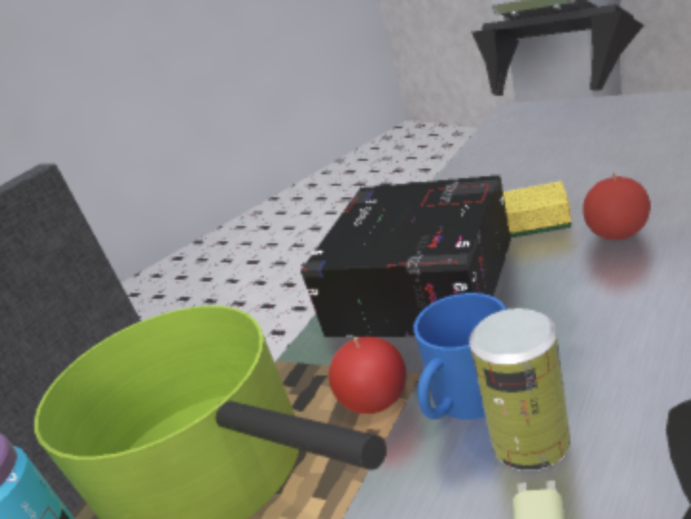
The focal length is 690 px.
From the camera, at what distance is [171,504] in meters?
0.549

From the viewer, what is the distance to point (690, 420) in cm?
35.1

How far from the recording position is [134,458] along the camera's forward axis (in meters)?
0.523

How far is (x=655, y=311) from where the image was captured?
666 mm

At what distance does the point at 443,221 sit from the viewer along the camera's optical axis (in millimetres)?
758

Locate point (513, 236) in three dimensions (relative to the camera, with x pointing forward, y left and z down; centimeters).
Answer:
(86.9, -21.7, -2.9)

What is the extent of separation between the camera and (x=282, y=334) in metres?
2.622

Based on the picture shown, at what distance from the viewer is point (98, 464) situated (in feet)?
1.730

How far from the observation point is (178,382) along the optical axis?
727 millimetres

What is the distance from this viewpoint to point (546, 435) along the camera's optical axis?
515mm

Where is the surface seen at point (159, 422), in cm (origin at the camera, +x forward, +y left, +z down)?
(73.1, 19.3, 17.1)

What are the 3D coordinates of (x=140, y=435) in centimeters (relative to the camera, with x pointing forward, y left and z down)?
(71.7, 20.9, 18.2)
